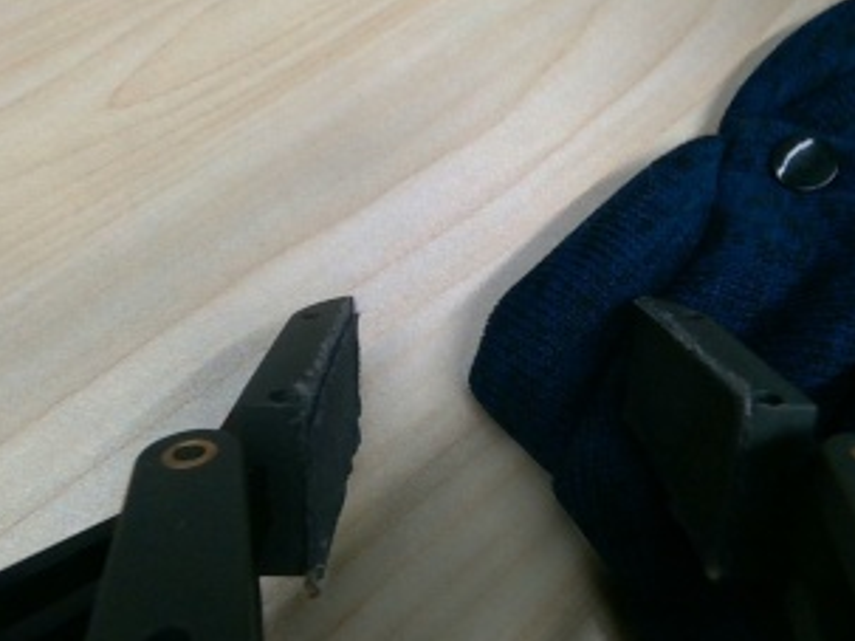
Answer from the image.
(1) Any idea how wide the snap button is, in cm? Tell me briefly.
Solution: To fit around the snap button, the fingers should spread 1 cm.
